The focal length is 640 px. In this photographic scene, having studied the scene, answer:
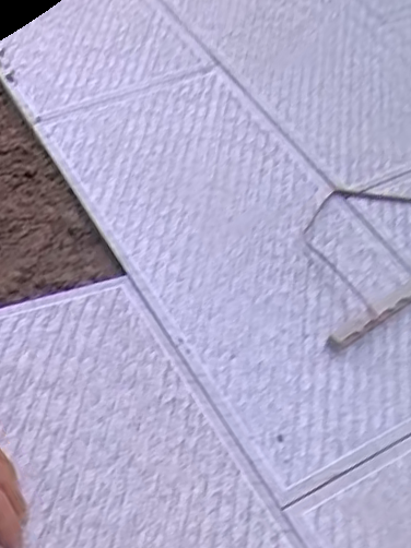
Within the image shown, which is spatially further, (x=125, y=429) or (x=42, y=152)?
(x=42, y=152)

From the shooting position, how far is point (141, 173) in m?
0.828

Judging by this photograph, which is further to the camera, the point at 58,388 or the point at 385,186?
the point at 385,186

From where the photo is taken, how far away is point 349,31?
103.6 centimetres

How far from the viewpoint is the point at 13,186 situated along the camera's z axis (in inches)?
32.21

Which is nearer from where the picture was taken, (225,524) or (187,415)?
(225,524)

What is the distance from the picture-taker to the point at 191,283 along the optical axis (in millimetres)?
732

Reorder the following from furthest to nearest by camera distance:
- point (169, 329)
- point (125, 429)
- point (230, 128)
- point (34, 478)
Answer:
point (230, 128) > point (169, 329) > point (125, 429) > point (34, 478)

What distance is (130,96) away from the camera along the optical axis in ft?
2.999

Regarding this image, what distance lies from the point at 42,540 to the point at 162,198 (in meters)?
0.446

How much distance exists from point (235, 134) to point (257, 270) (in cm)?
21.9

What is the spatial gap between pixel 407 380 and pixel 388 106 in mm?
443

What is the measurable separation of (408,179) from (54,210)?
1.474 feet

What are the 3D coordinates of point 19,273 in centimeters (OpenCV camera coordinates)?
(-21.5, 0.0, 73.1)

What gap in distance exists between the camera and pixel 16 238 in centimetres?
75.7

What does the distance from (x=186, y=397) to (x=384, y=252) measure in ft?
1.003

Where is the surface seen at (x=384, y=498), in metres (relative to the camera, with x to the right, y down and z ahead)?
(0.174, 0.218, 0.609)

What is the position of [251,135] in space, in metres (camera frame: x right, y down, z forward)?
(0.061, -0.183, 0.879)

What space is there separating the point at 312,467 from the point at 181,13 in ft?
2.415

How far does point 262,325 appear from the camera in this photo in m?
0.707

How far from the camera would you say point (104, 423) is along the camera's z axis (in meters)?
0.602

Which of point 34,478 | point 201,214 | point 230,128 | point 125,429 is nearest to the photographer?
point 34,478

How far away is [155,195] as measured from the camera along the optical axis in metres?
0.814
